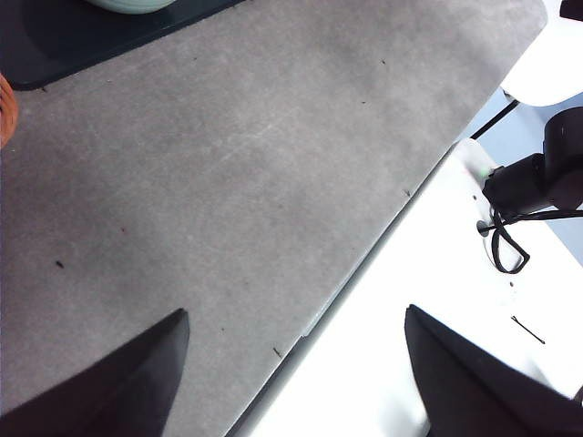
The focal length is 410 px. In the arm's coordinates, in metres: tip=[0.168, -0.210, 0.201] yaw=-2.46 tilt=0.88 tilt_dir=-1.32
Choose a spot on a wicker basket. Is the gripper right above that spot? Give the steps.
Wicker basket: at (9, 106)
Where the gripper would land: (176, 367)
Error right in the picture ≈ -0.112 m
Error up in the picture ≈ 0.117 m
Picture right, in the arm's axes = (cos(yaw), sin(yaw)) = (cos(-2.46), sin(-2.46)) = (-0.777, -0.630)
Picture up, in the arm's axes = (-sin(yaw), cos(yaw)) = (0.630, -0.777)
Move = error right × picture right + error up × picture up = -0.112 × (-0.777, -0.630) + 0.117 × (0.630, -0.777) = (0.161, -0.020) m
New position = tip + move = (0.168, -0.210) + (0.161, -0.020) = (0.329, -0.230) m
Length of the move = √(0.161² + (-0.020)²) = 0.162 m
Lined up (within 0.02 m)? 0.162 ≥ 0.02, so no
